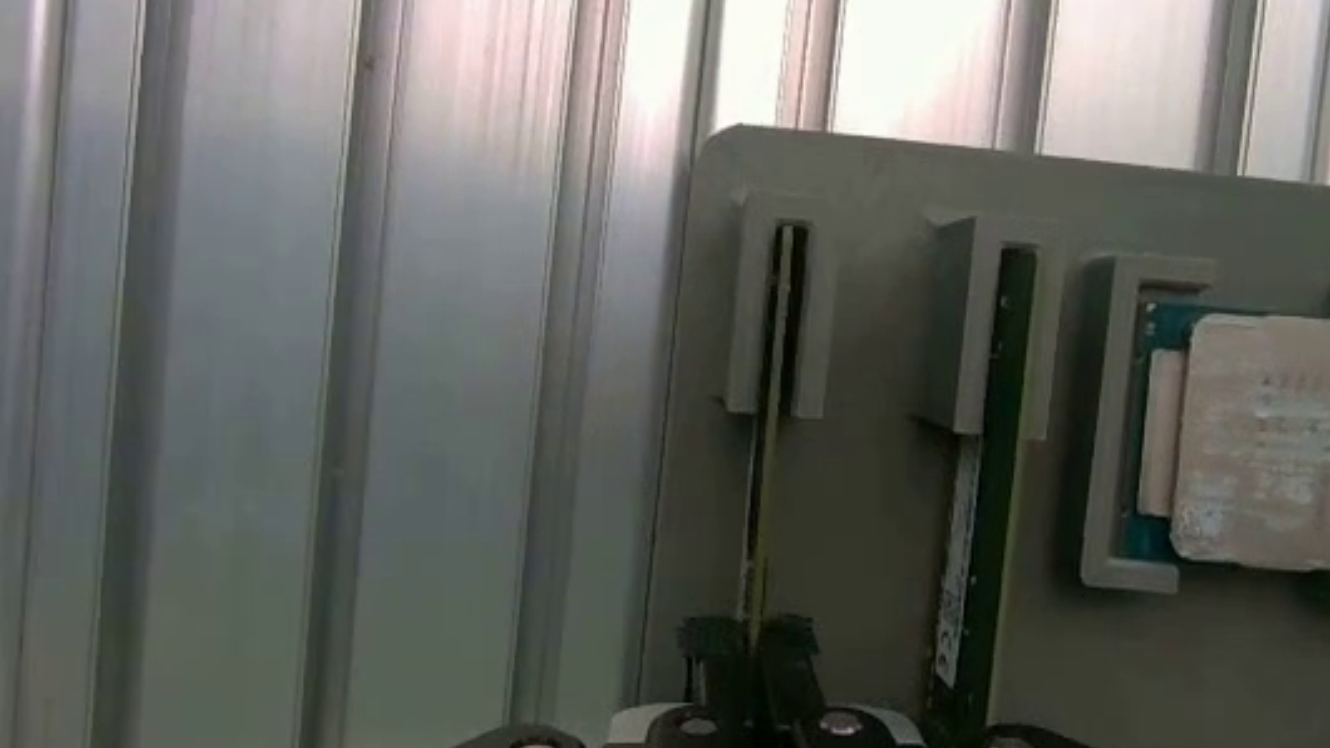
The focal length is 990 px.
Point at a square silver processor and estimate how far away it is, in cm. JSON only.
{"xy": [1286, 422], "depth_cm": 16.8}
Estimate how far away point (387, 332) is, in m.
0.18
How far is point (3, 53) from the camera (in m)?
0.18
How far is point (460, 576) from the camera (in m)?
0.19
